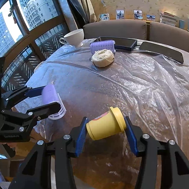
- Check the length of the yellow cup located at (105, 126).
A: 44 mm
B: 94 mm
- A
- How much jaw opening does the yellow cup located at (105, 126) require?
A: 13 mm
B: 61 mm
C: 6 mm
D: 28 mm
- D
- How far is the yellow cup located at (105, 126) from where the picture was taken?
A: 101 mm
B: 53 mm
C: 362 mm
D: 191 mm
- A
